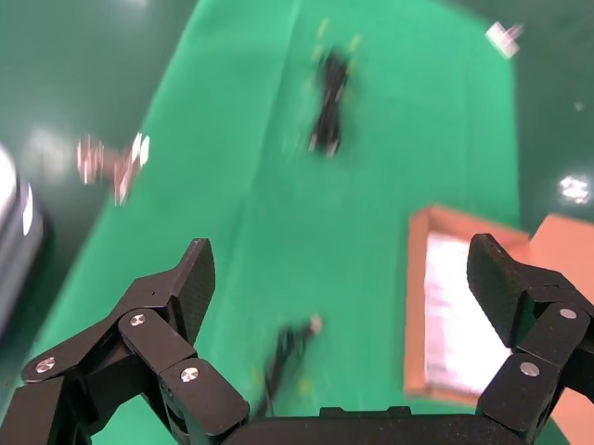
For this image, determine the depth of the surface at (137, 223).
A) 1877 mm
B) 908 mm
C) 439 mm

C

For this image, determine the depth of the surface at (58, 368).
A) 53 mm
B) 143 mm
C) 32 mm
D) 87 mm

D

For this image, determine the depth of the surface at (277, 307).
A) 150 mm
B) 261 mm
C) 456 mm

C

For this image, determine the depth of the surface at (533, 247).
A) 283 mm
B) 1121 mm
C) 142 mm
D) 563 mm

D

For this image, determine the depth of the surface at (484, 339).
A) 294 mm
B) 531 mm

B

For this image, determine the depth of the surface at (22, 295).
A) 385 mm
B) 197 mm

A

